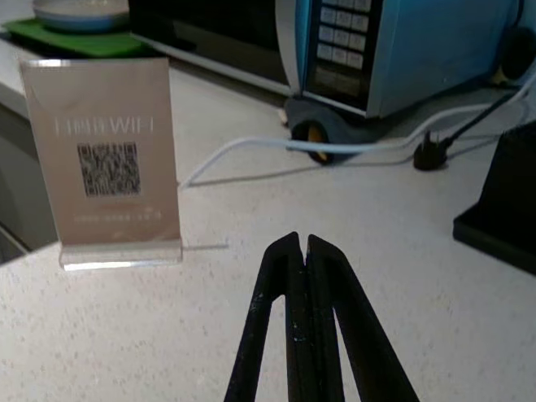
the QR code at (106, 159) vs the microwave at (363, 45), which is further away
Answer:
the microwave
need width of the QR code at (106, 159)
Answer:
4.2 cm
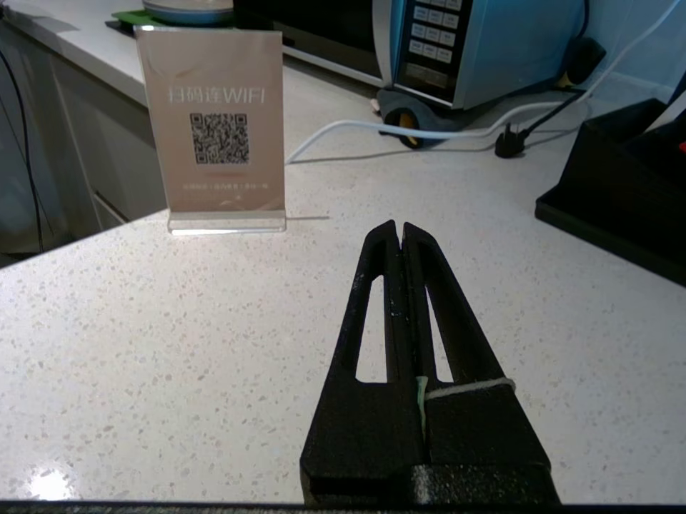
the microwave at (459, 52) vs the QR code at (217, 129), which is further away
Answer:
the microwave
